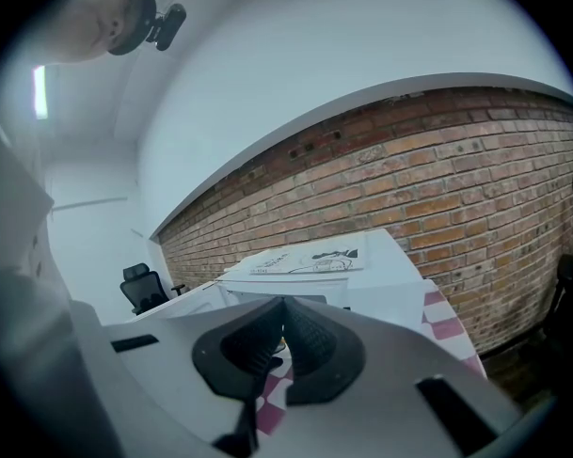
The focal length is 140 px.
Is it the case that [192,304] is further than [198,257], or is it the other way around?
[198,257]

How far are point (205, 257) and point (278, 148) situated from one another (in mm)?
991

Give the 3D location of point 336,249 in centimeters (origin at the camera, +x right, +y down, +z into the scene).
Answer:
(10.4, 4.3, 28.6)

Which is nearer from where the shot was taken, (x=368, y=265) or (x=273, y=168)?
(x=368, y=265)

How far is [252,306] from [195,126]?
100.2cm

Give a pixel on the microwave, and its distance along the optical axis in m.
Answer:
[315, 268], 0.234 m

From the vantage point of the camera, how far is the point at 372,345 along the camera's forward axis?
0.045 m

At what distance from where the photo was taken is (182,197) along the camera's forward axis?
825 mm

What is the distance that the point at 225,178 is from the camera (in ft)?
2.597

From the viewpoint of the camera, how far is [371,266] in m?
0.189

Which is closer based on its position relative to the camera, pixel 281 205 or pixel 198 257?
pixel 281 205

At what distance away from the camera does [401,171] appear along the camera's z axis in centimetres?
40.4

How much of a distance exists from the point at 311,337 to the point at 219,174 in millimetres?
782

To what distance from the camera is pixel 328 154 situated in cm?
50.8

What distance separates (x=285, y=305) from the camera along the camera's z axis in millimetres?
98

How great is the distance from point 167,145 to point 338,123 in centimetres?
123.6

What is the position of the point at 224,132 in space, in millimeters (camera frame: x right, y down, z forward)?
(-287, -447, 551)

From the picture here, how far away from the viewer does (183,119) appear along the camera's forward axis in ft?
2.271
